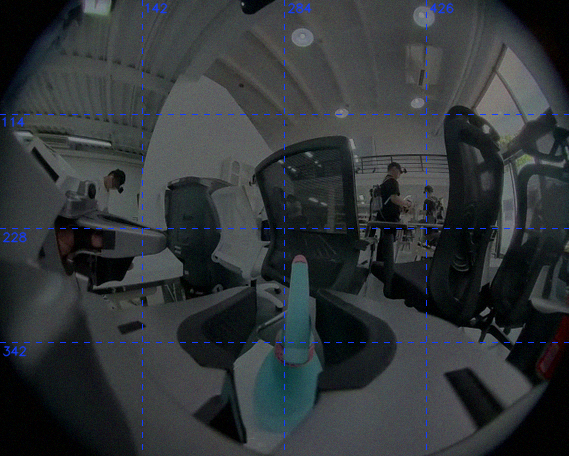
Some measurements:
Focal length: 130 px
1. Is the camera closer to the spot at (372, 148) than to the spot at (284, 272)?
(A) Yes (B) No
B
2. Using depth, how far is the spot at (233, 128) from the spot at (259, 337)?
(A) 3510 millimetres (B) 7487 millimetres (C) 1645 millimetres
A
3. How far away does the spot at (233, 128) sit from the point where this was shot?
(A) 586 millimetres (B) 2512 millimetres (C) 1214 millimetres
B
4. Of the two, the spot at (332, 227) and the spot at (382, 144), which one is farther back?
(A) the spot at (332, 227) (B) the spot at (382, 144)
B
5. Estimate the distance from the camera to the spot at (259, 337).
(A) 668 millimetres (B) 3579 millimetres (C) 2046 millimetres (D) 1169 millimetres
A
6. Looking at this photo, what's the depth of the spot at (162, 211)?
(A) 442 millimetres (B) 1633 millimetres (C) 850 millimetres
A
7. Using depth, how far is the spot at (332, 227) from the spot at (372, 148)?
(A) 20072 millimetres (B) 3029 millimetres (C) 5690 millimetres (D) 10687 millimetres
C
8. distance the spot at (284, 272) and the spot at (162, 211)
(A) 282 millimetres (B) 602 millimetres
B
